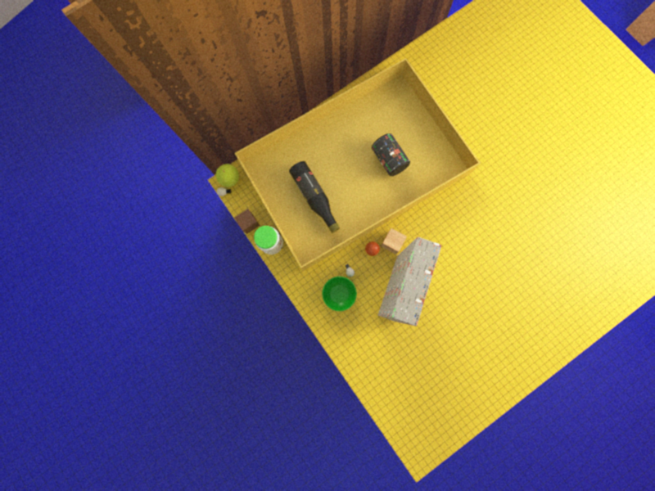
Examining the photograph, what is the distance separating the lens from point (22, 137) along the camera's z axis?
2061 millimetres

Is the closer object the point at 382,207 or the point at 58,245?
the point at 382,207

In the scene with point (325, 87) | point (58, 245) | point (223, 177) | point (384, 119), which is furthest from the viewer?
point (58, 245)

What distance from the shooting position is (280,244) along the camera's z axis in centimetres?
106.8

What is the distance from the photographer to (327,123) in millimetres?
1174

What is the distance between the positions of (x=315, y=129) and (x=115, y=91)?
157.6 cm

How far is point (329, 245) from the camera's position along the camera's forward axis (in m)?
1.10

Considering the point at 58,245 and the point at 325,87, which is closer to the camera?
the point at 325,87

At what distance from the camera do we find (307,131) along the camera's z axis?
1.17 meters

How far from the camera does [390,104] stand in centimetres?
117.8

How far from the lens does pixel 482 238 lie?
1.09m

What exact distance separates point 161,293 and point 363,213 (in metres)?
1.27

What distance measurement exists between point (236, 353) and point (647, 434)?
1.96 meters

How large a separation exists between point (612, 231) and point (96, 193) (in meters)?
2.30

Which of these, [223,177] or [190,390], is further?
[190,390]

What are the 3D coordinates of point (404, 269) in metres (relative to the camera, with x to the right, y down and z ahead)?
(0.175, 0.055, 0.828)

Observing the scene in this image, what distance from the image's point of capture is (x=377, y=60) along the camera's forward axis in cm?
173.0

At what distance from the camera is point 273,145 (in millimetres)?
1164

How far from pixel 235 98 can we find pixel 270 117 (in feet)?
0.86

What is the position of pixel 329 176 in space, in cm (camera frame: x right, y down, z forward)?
(0.6, -21.6, 114.3)

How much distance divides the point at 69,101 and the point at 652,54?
10.743ft

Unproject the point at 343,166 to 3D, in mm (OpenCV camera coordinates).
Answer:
(50, -248, 1147)

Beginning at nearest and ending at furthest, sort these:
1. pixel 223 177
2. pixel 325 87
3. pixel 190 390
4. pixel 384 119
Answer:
1. pixel 223 177
2. pixel 384 119
3. pixel 325 87
4. pixel 190 390
